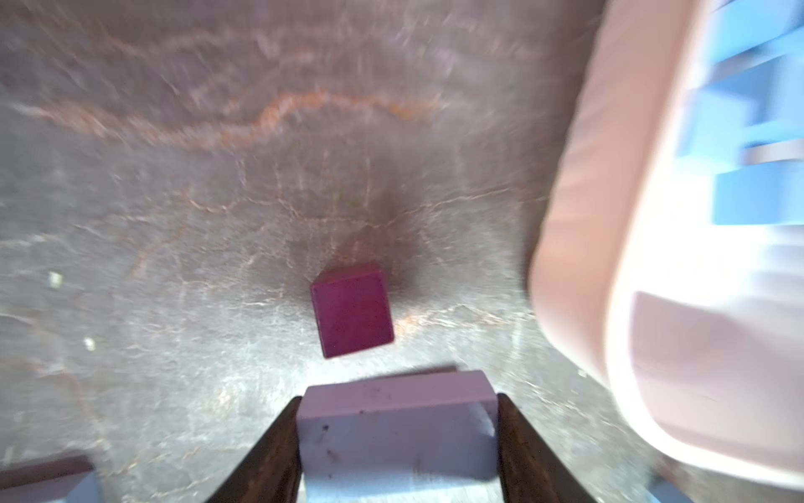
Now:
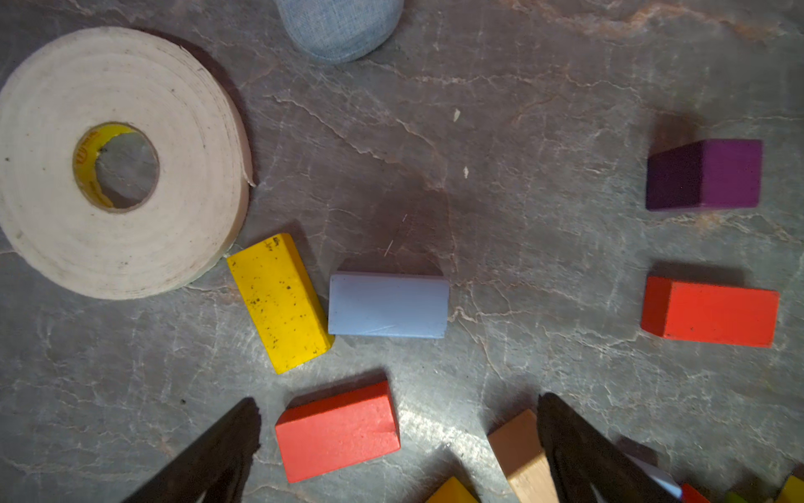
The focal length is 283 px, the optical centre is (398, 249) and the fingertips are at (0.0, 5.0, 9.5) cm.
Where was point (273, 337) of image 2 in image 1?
out of view
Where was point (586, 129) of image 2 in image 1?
[234, 259]
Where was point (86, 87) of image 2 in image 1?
out of view
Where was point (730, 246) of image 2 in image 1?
[437, 344]
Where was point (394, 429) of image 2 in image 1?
out of view
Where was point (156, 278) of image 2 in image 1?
out of view
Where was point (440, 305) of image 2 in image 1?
out of view
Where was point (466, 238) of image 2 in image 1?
[113, 418]
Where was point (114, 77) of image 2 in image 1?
out of view
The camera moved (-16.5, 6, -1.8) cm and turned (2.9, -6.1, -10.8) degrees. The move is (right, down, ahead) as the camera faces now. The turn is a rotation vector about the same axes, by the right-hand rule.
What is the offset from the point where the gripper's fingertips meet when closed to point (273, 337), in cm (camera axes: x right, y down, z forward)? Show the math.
Same point in image 1: out of view, so can't triangulate
Estimated depth ≈ 14.0 cm
Right of the camera ≈ -6.2 cm
Down from the camera ≈ 4.1 cm
From the fingertips = (right, down, depth) - fingertips = (-6.2, 4.1, 14.0) - (0.0, 5.0, 9.5) = (-6.2, -0.9, 4.5) cm
Between the fingers? no
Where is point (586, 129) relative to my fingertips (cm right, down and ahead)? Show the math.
Same point in image 1: (234, 259)
Lens distortion: small
Without the rotation = (234, 259) rotated by (-2.9, 6.1, 10.8) degrees = (272, 246)
Disparity in x = 272 - 586 = -314 px
Pixels from centre = 272 - 398 = -126 px
Depth = (focal length * move right - pixels from centre * move ahead) / disparity = (283 * (-16.5) - (-126) * (-1.8)) / (-314) = (-4669.5 - 226.8) / (-314) = -4896.3 / (-314) = 15.6 cm
Right of the camera ≈ 10.4 cm
Down from the camera ≈ -6.2 cm
From the fingertips = (right, down, depth) - fingertips = (10.4, -6.2, 15.6) - (0.0, 5.0, 9.5) = (10.4, -11.2, 6.1) cm
Between the fingers? no
